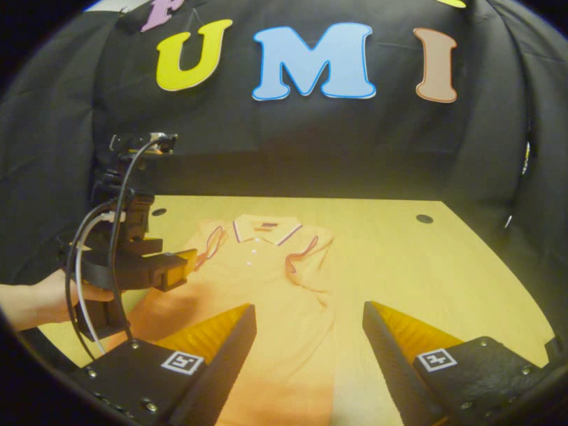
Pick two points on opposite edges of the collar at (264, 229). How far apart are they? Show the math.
Actual span ≈ 15.5 cm
Edges: (234, 228), (295, 231)
Span in the image = sqrt((295 - 234)^2 + (231 - 228)^2) = 61 px
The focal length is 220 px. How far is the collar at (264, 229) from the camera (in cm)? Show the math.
Depth = focal length * actual span / span in the image = 220 * 15.5 / 61 = 55.9 cm
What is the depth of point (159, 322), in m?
0.264
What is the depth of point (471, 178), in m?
0.616
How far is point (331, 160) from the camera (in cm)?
66.3
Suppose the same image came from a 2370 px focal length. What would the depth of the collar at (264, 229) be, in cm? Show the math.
Depth = focal length * actual span / span in the image = 2370 * 15.5 / 61 = 602.2 cm
